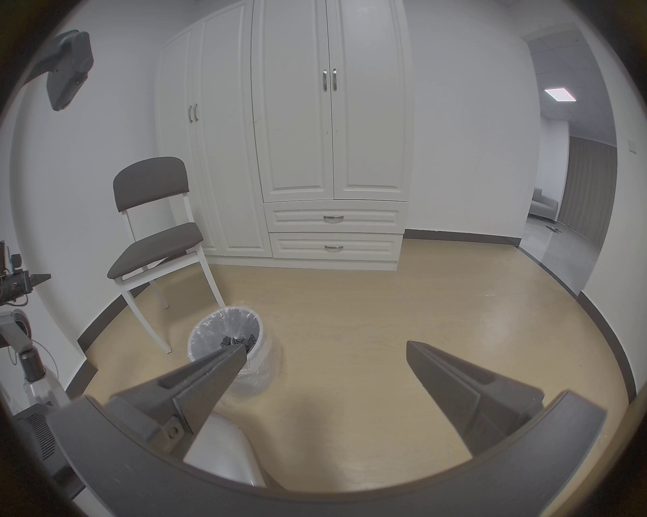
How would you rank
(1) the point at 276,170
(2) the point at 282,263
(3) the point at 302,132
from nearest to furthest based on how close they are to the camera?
(3) the point at 302,132 < (1) the point at 276,170 < (2) the point at 282,263

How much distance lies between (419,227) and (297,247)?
110.0 centimetres

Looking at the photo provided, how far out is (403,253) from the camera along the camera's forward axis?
4.159ft

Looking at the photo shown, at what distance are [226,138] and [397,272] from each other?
4.208 ft

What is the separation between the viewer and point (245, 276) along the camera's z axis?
1093 millimetres

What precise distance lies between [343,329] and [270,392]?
38.1 centimetres

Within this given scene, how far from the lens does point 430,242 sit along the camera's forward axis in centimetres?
143.9

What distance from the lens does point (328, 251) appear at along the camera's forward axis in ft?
3.45

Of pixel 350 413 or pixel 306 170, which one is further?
pixel 306 170

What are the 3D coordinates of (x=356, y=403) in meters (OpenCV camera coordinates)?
(0.102, 0.451, 0.447)

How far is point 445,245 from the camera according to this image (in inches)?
53.78

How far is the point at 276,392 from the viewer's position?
48.5 cm

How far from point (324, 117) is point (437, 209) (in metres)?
1.20

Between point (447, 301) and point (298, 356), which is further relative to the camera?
point (447, 301)

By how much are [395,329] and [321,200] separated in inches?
28.43

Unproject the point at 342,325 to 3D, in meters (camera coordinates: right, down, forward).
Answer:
(0.082, 0.290, 0.733)

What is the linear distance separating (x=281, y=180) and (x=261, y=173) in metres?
0.12

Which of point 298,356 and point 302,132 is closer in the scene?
point 298,356

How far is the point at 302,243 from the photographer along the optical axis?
1.04 metres

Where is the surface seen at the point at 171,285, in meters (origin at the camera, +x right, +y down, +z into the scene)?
(-1.100, 0.191, 1.003)

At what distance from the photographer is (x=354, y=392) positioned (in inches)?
18.89

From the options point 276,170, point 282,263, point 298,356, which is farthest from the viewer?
point 282,263

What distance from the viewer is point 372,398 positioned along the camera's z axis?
17.88 inches
